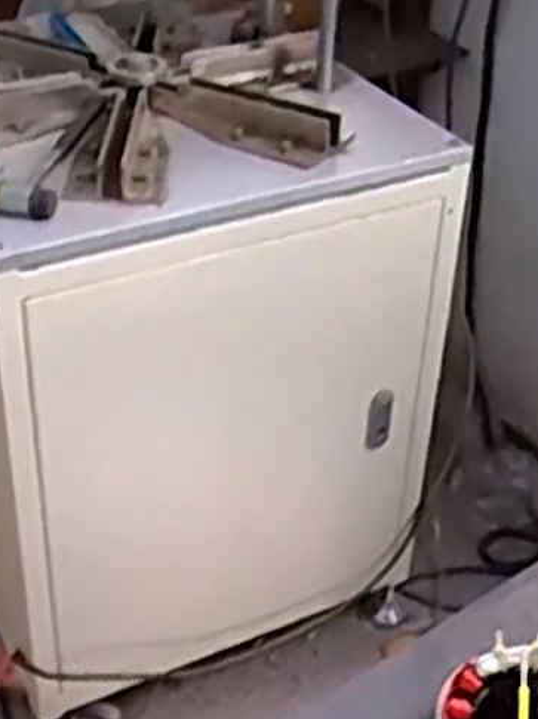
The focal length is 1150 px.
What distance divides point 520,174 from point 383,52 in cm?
33.5

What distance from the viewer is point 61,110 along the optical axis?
1.21 metres

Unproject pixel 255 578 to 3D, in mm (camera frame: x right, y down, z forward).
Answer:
(-17, 271, 1423)

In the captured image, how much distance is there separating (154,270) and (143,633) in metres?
0.51

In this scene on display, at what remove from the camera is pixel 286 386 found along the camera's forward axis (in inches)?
50.26

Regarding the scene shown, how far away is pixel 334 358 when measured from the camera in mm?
1284

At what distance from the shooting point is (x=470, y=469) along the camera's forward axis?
182.8 centimetres

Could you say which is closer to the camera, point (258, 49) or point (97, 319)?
point (97, 319)

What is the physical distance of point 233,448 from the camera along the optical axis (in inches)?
51.01

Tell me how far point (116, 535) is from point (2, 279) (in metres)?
0.40

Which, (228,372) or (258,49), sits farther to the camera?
(258,49)

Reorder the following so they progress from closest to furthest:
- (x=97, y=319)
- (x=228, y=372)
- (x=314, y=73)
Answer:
1. (x=97, y=319)
2. (x=228, y=372)
3. (x=314, y=73)

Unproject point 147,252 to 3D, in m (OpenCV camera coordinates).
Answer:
(-0.115, -0.101, 1.079)

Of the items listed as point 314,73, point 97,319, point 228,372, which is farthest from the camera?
point 314,73

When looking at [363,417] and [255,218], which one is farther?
[363,417]

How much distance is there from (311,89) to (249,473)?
457mm

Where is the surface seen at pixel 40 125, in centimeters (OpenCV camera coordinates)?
(-24.1, -24.7, 119.5)

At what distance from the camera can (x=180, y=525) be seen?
132.9 cm

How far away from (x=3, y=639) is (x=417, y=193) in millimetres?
871

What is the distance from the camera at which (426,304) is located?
51.28 inches

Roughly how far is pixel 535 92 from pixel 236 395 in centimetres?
84.2

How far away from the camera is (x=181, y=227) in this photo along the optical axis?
1.09 m

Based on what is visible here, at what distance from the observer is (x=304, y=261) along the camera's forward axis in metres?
1.18
